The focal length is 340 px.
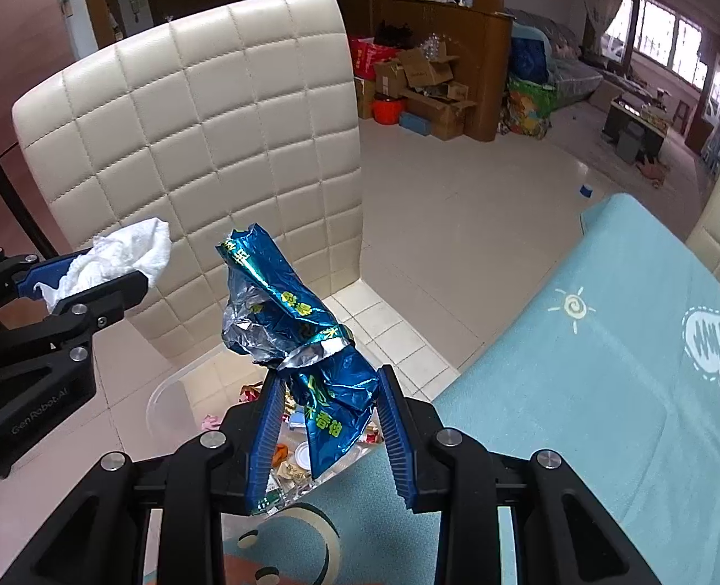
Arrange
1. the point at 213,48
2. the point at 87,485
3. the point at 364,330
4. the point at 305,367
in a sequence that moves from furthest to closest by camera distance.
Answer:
the point at 364,330 > the point at 213,48 > the point at 305,367 > the point at 87,485

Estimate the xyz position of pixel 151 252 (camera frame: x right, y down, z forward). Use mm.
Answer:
(-108, -21, 152)

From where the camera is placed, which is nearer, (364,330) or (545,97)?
(364,330)

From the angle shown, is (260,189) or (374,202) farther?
(374,202)

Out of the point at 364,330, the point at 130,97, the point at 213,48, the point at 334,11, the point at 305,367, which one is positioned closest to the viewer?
the point at 305,367

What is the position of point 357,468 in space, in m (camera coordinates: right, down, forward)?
(0.000, 0.104, 0.181)

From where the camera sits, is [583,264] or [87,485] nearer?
[87,485]

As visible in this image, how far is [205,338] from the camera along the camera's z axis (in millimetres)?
497

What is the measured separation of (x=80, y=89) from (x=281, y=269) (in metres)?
0.307

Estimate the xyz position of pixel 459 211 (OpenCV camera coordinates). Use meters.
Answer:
(0.468, -0.376, 1.504)

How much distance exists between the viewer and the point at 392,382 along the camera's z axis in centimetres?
10.6

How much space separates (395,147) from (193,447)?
2010mm

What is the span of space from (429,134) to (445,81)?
367 mm

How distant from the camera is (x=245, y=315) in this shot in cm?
12.0

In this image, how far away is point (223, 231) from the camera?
39.8 centimetres

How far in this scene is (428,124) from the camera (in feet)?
6.287

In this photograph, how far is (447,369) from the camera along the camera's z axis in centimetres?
54.6

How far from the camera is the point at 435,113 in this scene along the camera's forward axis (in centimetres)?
182.7

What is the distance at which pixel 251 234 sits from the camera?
0.121 m

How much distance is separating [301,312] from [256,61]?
320 millimetres

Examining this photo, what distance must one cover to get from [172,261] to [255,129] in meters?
0.190

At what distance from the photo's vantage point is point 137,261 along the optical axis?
0.144 m

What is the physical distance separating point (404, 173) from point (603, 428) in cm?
166.7
